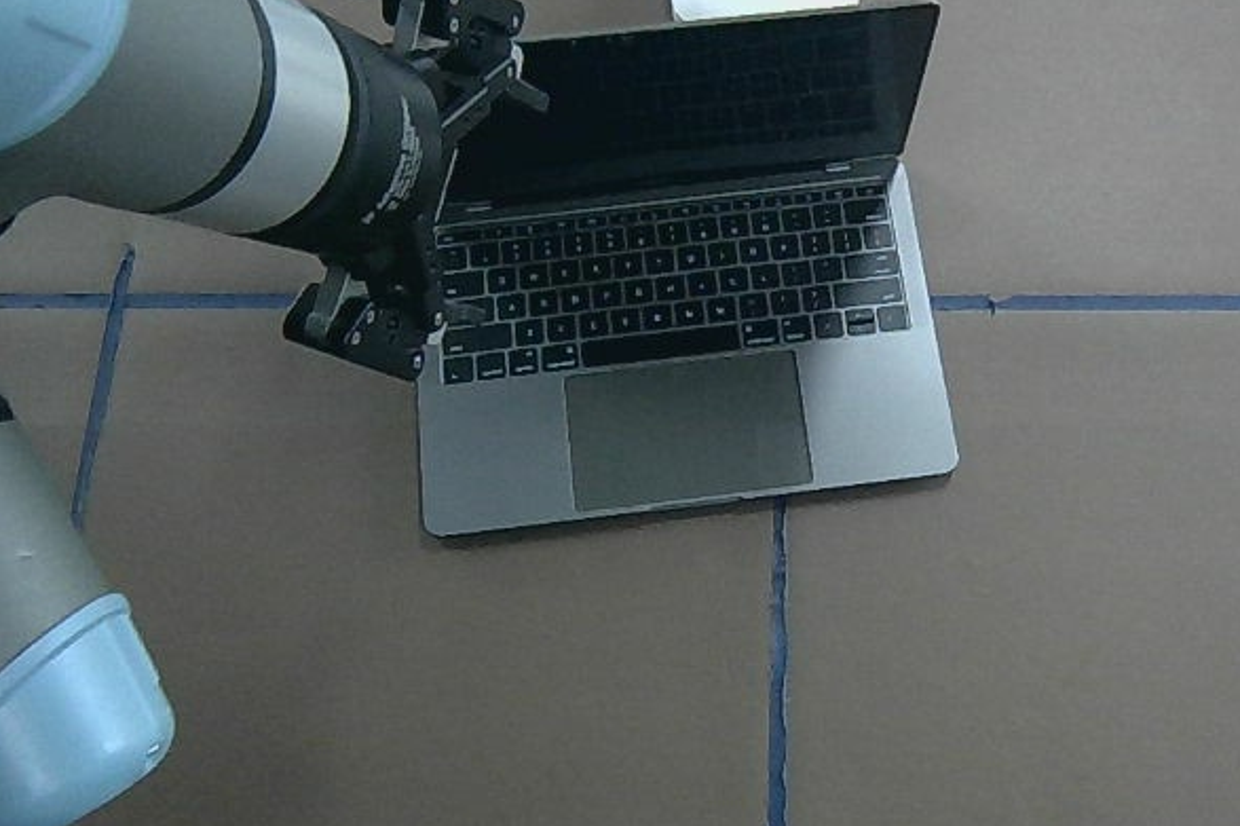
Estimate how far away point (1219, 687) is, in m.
0.817
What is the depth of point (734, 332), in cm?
88.1
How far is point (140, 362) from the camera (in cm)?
41.4
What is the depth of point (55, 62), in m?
0.377
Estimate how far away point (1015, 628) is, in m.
0.825
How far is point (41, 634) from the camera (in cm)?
40.1
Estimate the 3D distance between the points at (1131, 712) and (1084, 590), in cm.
7.2
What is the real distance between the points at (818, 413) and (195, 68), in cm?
51.7
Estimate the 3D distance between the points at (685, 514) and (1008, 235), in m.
0.267
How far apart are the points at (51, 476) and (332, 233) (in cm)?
12.7
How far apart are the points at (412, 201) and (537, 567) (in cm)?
32.0
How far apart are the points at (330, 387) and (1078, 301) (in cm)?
45.2
